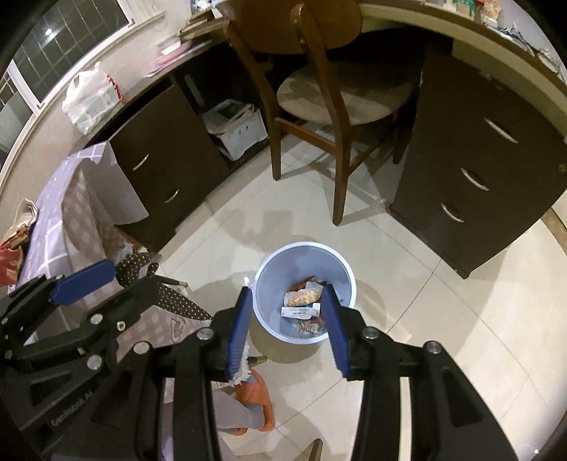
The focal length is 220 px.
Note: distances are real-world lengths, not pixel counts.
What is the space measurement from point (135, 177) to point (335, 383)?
1.04 m

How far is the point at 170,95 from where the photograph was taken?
0.58m

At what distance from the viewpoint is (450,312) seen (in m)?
0.58

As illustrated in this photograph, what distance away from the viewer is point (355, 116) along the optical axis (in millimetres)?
505

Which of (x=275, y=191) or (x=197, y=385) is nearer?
(x=197, y=385)

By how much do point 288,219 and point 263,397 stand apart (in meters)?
0.69

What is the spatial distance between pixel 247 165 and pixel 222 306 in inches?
28.03

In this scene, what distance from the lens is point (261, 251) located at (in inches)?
33.72

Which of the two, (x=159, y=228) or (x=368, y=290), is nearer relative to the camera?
(x=368, y=290)

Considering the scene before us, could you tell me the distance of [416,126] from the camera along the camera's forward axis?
0.41m

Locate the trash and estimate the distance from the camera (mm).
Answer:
(305, 307), 654 mm

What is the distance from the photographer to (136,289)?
0.321 feet

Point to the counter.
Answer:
[496,43]

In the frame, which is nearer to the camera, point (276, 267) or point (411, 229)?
point (276, 267)

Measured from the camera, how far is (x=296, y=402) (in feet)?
1.90

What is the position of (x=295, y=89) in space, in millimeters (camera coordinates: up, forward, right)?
(509, 626, 34)

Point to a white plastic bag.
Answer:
(92, 96)

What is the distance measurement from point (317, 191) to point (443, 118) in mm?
633

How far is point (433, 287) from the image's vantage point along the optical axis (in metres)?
0.64

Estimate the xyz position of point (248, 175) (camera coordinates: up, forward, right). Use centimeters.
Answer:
(31.1, 105.7, -18.6)
